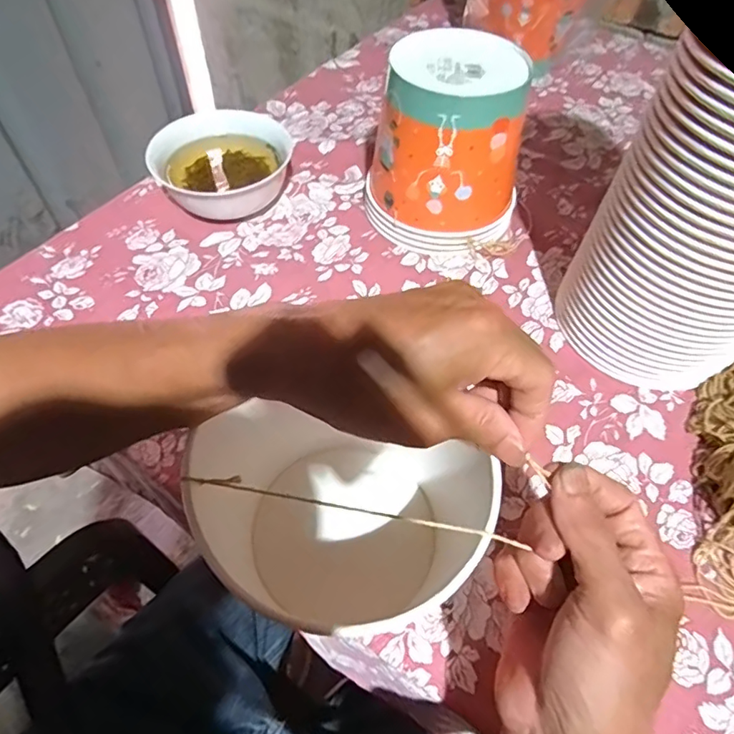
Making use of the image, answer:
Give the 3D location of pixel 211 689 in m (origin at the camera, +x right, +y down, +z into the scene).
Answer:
(-0.160, 0.332, 0.530)

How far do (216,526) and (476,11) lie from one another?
2.518 ft

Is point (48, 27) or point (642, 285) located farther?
point (48, 27)

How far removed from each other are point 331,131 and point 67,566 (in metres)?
0.582

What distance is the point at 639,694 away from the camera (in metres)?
0.205

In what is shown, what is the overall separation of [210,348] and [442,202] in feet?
1.136

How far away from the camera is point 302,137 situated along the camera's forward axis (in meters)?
0.658

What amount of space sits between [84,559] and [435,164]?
0.511 m

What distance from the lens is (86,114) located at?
120.5 centimetres

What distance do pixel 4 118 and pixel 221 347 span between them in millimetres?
1226

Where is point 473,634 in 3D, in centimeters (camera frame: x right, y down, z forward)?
(7.0, 17.7, 33.9)

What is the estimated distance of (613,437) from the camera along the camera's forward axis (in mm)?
430

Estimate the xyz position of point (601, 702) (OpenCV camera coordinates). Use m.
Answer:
(0.093, 0.133, 0.203)

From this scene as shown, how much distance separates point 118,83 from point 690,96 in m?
1.309

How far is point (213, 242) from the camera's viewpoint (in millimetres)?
547

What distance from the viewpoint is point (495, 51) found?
0.483 m

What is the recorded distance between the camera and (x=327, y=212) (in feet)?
1.906

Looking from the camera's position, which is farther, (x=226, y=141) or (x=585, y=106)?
(x=585, y=106)

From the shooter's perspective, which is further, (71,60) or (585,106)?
(71,60)

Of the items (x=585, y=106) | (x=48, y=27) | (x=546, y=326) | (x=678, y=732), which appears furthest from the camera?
(x=48, y=27)

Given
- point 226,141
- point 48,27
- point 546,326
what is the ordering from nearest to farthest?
point 546,326
point 226,141
point 48,27

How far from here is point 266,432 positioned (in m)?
0.383

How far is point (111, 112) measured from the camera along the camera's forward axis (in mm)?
1236
